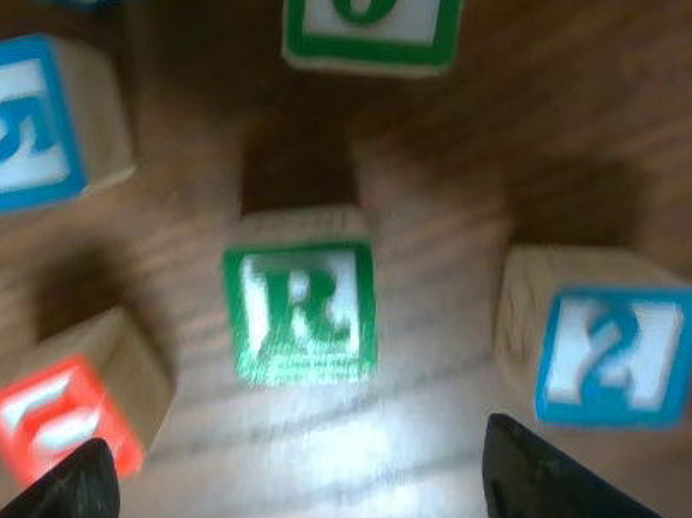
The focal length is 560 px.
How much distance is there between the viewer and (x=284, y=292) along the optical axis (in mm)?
111

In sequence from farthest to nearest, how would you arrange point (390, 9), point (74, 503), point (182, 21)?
point (182, 21) > point (390, 9) > point (74, 503)

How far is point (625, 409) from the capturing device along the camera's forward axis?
0.121 m

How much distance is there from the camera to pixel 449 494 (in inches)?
6.37

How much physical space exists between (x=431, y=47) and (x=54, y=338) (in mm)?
118

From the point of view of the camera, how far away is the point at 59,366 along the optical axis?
0.113 metres

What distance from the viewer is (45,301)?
0.462 feet

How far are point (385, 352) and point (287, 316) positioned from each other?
45mm

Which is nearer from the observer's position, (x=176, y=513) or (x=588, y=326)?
(x=588, y=326)

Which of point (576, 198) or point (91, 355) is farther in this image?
point (576, 198)

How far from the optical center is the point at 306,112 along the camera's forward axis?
0.431ft

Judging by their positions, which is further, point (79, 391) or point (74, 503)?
point (79, 391)

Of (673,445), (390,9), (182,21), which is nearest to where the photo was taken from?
(390,9)

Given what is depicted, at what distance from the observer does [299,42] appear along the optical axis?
0.099m

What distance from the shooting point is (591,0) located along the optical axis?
12.9 centimetres

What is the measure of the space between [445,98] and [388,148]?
1.7 centimetres

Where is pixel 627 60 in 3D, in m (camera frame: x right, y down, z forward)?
(0.062, -0.044, 0.132)

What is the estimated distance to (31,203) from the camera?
4.08 inches

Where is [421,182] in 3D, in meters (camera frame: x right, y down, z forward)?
(0.018, -0.018, 0.137)

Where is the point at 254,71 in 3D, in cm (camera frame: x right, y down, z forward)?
(-2.1, -4.4, 12.9)

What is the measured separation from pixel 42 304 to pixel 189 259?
43 mm

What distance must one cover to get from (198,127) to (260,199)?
23 millimetres
